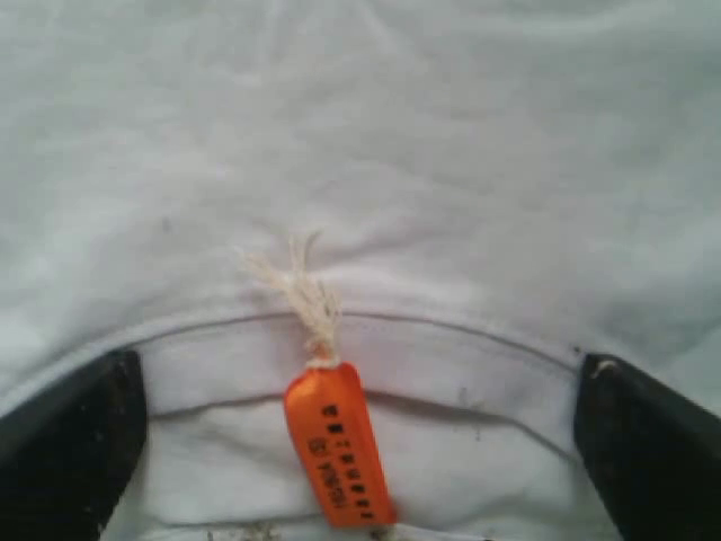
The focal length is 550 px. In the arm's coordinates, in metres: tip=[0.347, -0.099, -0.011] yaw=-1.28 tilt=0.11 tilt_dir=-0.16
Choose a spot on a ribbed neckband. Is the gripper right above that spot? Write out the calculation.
Ribbed neckband: pixel (450, 360)
Spot straight below the gripper: (366, 393)
Offset right in the image ≈ 0.019 m
Offset up in the image ≈ 0.007 m
Image right, in the arm's axes = (cos(yaw), sin(yaw)) = (cos(-1.28), sin(-1.28)) = (0.287, -0.958)
Image up, in the arm's axes = (-sin(yaw), cos(yaw)) = (0.958, 0.287)
Move = offset right · image right + offset up · image up = 0.019 · (0.287, -0.958) + 0.007 · (0.958, 0.287) = (0.012, -0.016) m
Goal = tip + move = (0.347, -0.099) + (0.012, -0.016) = (0.359, -0.115) m
Distance to move = √(0.012² + (-0.016)²) = 0.02000 m
Lined up (within 0.02 m)? 0.02000 ≥ 0.02, so no
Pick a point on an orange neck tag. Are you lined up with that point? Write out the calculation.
Orange neck tag: pixel (337, 445)
Spot straight below the gripper: (366, 393)
Offset right in the image ≈ -0.006 m
Offset up in the image ≈ 0.001 m
Image right, in the arm's axes = (cos(yaw), sin(yaw)) = (cos(-1.28), sin(-1.28)) = (0.287, -0.958)
Image up, in the arm's axes = (-sin(yaw), cos(yaw)) = (0.958, 0.287)
Move = offset right · image right + offset up · image up = -0.006 · (0.287, -0.958) + 0.001 · (0.958, 0.287) = (-0.001, 0.006) m
Goal = tip + move = (0.347, -0.099) + (-0.001, 0.006) = (0.346, -0.093) m
Distance to move = √((-0.001)² + 0.006²) = 0.006 m
Lined up (within 0.02 m)? 0.006 < 0.02, so yes
